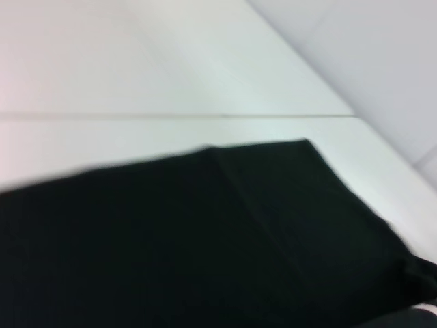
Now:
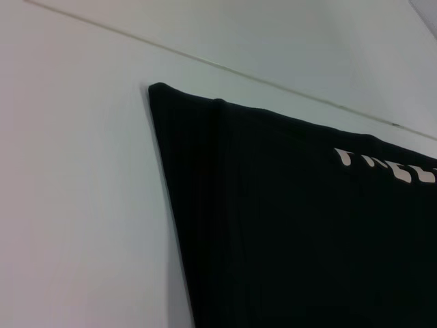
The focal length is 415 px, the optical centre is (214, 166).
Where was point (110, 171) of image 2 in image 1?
out of view
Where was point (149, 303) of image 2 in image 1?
out of view
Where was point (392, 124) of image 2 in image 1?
[225, 117]
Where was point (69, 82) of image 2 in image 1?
out of view
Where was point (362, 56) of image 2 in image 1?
[184, 55]
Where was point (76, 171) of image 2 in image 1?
out of view
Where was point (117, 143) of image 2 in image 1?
out of view
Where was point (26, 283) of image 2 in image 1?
out of view
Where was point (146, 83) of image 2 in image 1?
out of view
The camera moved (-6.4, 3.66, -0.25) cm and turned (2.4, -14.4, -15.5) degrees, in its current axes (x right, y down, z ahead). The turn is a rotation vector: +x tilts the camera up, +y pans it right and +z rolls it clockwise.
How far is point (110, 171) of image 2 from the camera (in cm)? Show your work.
Same point in image 1: out of view, so can't triangulate
Estimated depth ≈ 24.7 cm
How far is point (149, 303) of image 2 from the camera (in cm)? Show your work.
Same point in image 1: out of view, so can't triangulate
Estimated depth ≈ 21.6 cm
